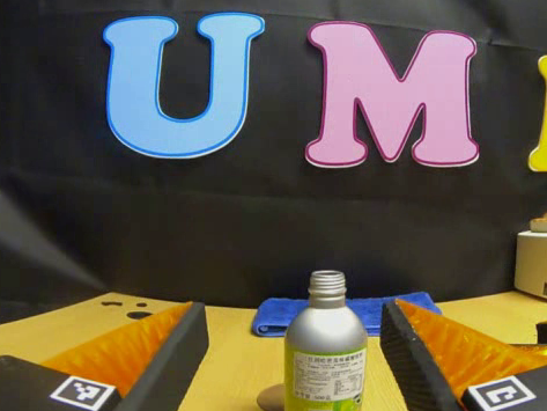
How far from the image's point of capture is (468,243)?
67.6 centimetres

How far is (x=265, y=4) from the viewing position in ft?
2.02

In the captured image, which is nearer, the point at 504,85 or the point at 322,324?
the point at 322,324

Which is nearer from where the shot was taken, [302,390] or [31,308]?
[302,390]

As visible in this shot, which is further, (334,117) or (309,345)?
(334,117)

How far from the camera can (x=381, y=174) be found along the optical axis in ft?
2.14

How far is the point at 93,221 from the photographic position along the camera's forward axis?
716 millimetres

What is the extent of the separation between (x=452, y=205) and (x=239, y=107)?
1.506 feet

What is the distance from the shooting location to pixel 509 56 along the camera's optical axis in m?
0.59

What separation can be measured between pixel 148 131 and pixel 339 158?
0.36 meters

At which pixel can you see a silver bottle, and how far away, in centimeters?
(323, 361), 23.4 centimeters

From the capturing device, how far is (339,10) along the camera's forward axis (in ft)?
2.01

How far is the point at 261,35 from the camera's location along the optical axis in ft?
2.02

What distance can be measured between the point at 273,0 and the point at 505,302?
83.1 centimetres

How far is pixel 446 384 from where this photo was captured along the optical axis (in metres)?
0.08

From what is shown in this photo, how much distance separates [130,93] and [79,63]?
0.16 metres

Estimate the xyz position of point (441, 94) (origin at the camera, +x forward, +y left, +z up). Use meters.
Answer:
(0.612, -0.316, 0.227)

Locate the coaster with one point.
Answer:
(272, 401)

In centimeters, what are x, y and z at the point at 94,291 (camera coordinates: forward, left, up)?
(75.2, 40.1, -23.6)
